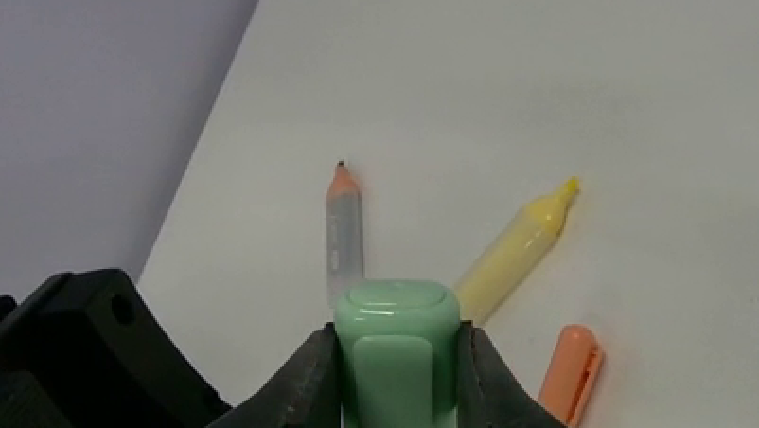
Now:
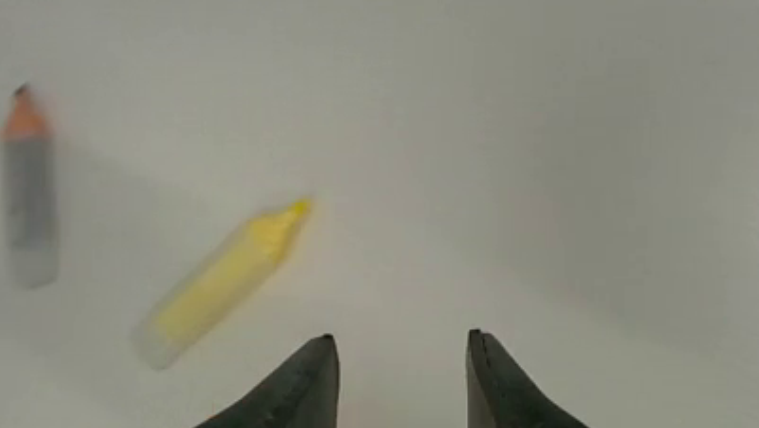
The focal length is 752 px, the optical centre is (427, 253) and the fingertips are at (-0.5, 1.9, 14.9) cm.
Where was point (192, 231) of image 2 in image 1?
[480, 230]
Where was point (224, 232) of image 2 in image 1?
[506, 222]
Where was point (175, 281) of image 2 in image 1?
[464, 269]
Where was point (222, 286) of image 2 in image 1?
[505, 257]
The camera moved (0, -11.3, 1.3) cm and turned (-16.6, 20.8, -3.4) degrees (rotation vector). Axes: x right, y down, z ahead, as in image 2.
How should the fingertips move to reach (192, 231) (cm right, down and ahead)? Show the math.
In image 1: (480, 230)
Lens distortion: small
Corrected for the turn = (480, 230) rotated by (16.6, -20.8, 3.4) degrees = (202, -10)
Disparity in y = -10 - 231 = -241 px
Pixels from centre = -10 - 253 = -263 px
Depth = (focal length * move down - pixels from centre * move ahead) / disparity = (752 * (-11.3) - (-263) * 1.3) / (-241) = (-8497.6 - (-341.9)) / (-241) = -8155.7 / (-241) = 33.8 cm
Right of the camera = (x - centre x) * depth / focal length = (192 - 427) * 33.8 / 752 = -10.6 cm
Down from the camera = (y - centre y) * depth / focal length = (231 - 253) * 33.8 / 752 = -1.0 cm
Offset = (right, down, depth) - fingertips = (-10.6, -1.0, 33.8) - (-0.5, 1.9, 14.9) = (-10.1, -2.9, 18.9) cm
Is that point where the fingertips would close? no
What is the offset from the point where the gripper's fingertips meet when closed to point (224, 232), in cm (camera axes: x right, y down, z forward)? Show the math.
In image 1: (506, 222)
Lens distortion: small
Corrected for the turn = (506, 222) rotated by (16.6, -20.8, 3.4) degrees = (232, -15)
Disparity in y = -15 - 232 = -247 px
Pixels from centre = -15 - 253 = -268 px
Depth = (focal length * move down - pixels from centre * move ahead) / disparity = (752 * (-11.3) - (-268) * 1.3) / (-247) = (-8497.6 - (-348.4)) / (-247) = -8149.2 / (-247) = 33.0 cm
Right of the camera = (x - centre x) * depth / focal length = (224 - 427) * 33.0 / 752 = -8.9 cm
Down from the camera = (y - centre y) * depth / focal length = (232 - 253) * 33.0 / 752 = -0.9 cm
Offset = (right, down, depth) - fingertips = (-8.9, -0.9, 33.0) - (-0.5, 1.9, 14.9) = (-8.4, -2.8, 18.1) cm
Is that point where the fingertips would close? no
